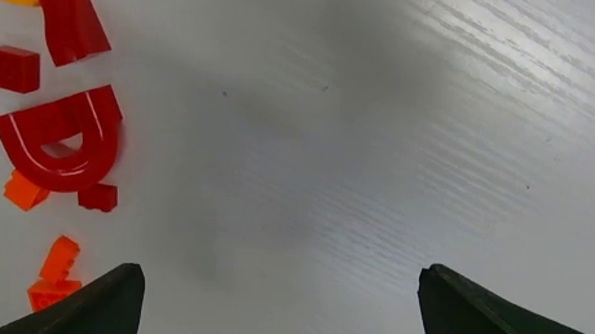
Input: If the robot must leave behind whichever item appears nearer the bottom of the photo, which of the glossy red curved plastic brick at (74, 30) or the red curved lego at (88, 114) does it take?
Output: the glossy red curved plastic brick
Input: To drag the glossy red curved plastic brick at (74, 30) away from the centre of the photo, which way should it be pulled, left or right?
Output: left
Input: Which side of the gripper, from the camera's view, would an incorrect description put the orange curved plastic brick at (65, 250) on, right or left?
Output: right
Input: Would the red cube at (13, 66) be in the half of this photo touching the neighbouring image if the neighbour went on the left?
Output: yes
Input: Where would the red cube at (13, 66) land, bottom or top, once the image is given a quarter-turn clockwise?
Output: top
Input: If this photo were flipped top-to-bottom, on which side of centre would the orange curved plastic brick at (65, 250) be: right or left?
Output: left
